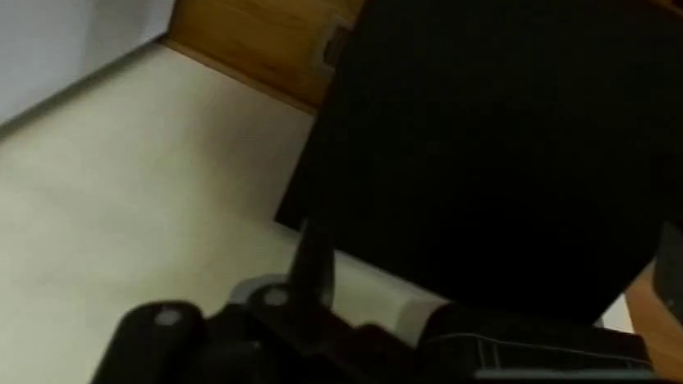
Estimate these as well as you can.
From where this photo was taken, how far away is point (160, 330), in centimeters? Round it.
11 cm.
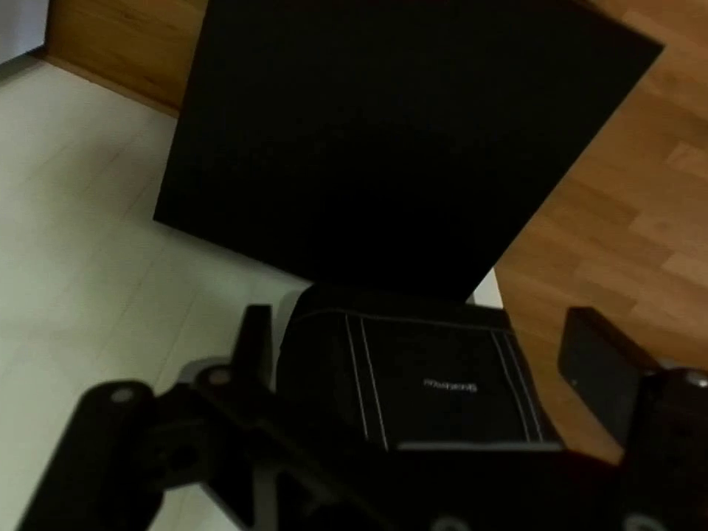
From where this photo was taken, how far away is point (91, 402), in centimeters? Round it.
10 cm.
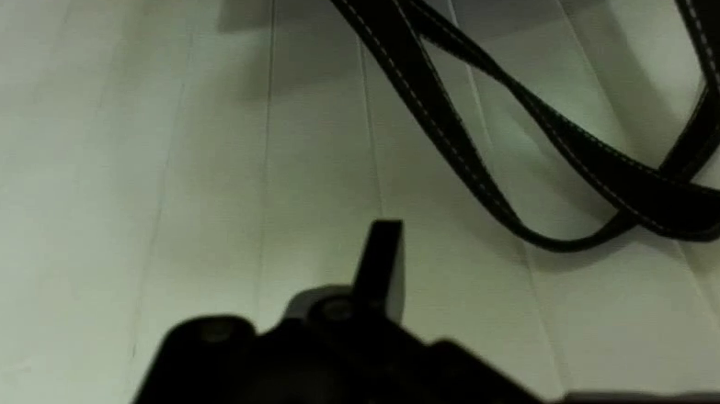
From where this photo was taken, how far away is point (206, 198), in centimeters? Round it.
51 cm.
